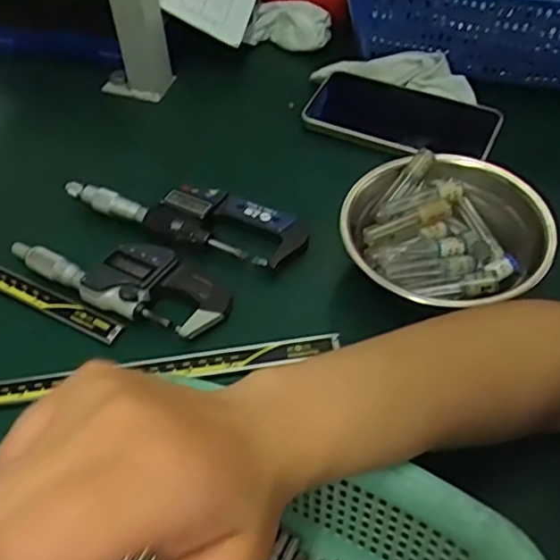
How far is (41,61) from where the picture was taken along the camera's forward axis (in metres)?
0.60

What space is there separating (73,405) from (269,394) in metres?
0.07

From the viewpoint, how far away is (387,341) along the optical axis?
286 mm

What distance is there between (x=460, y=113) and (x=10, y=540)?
50.3cm

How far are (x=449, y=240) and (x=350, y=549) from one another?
7.75 inches

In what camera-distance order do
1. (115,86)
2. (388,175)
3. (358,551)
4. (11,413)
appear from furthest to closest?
(115,86) → (388,175) → (11,413) → (358,551)

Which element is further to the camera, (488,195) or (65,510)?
(488,195)

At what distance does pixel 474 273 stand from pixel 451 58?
0.26m

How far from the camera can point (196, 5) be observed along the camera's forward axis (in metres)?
0.56

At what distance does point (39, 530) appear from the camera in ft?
0.46

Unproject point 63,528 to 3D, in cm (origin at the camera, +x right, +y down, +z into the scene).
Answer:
(-4.9, 5.7, 14.1)

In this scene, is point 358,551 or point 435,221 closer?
point 358,551

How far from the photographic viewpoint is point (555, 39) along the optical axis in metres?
0.53

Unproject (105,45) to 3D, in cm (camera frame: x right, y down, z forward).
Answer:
(-16.4, -22.0, 58.6)

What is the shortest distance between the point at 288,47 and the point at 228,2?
0.247ft

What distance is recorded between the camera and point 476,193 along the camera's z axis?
437 mm

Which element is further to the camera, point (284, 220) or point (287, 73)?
point (287, 73)

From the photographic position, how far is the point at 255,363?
1.249 ft

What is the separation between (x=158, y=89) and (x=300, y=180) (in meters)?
0.16

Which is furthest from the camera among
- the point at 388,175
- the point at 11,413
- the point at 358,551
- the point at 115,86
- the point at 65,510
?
the point at 115,86

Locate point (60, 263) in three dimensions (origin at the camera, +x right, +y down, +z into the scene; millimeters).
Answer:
(-151, -12, 426)

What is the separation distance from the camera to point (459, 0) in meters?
0.50

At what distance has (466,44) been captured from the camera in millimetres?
535
